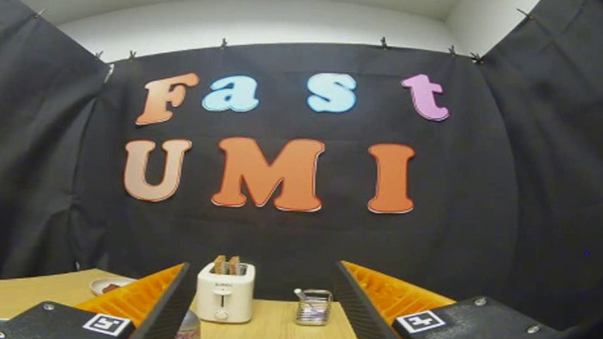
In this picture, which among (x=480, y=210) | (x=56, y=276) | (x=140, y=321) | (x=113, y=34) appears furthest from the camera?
(x=113, y=34)

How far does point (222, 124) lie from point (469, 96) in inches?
40.36

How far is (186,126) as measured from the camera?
0.997 m

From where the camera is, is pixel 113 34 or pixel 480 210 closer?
pixel 480 210

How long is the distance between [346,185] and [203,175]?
498 mm

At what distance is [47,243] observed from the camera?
0.687 m

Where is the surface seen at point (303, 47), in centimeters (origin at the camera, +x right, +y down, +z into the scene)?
(2.6, -58.4, 107.6)

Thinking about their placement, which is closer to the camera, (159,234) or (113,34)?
(159,234)

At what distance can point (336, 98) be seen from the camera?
3.322 feet

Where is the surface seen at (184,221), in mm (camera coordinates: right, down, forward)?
(-406, 212, 910)

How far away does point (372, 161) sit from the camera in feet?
3.115

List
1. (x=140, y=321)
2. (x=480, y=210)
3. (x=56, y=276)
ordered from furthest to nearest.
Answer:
1. (x=480, y=210)
2. (x=56, y=276)
3. (x=140, y=321)

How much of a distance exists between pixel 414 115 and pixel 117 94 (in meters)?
1.256

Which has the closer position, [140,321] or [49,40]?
[140,321]

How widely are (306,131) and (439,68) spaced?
69.6cm

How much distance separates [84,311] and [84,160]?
3.864ft

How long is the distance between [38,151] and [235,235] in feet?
2.746

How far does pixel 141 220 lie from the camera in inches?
35.95

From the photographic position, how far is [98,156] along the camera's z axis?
942 millimetres

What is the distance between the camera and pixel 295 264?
2.864 feet

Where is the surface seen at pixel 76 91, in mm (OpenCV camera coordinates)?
(-936, -393, 864)

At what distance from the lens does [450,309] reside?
78 millimetres

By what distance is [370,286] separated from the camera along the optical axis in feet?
0.401
